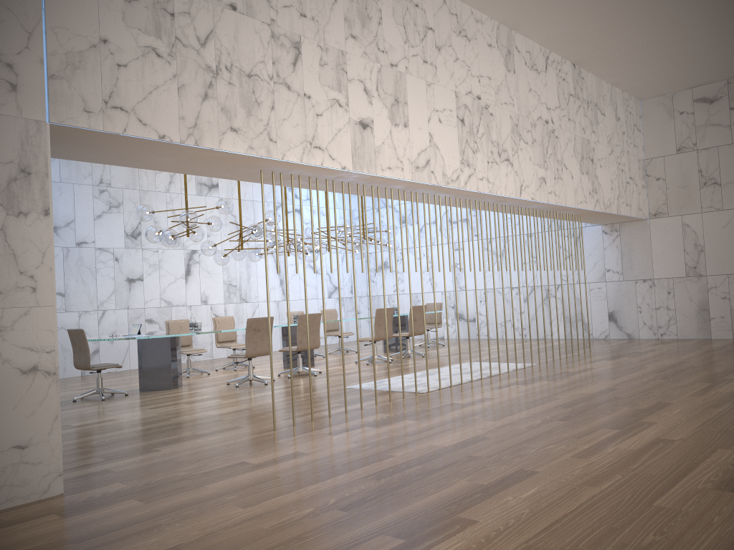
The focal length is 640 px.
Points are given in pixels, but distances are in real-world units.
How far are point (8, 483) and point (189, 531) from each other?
1.44m

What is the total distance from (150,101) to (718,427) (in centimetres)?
514

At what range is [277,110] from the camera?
5837 millimetres

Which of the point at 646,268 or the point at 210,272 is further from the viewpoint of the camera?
the point at 210,272

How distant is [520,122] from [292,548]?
7.66 m

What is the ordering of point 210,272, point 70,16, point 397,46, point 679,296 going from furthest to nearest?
1. point 210,272
2. point 679,296
3. point 397,46
4. point 70,16

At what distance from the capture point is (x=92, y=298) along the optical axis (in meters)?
12.5

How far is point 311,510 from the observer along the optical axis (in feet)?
11.8

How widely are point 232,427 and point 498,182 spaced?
4865 millimetres

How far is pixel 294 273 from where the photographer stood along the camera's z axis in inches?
650

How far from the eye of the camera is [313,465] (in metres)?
4.58

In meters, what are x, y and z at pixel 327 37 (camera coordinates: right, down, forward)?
(-0.40, -2.39, 6.40)

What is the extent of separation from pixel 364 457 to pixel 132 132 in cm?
298

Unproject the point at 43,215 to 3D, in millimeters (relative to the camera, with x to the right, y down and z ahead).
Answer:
(-2162, -395, 4246)

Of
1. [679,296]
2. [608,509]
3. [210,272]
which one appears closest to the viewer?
[608,509]

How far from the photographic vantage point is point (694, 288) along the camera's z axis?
1267 centimetres

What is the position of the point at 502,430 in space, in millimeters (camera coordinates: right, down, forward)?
(1142, 1318, 5372)

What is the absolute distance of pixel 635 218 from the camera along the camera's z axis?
1285cm

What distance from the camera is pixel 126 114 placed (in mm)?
4737

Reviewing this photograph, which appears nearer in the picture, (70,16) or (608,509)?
(608,509)

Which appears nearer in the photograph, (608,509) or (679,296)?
(608,509)

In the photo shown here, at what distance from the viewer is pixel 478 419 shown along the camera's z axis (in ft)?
19.4

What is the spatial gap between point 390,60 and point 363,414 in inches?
154
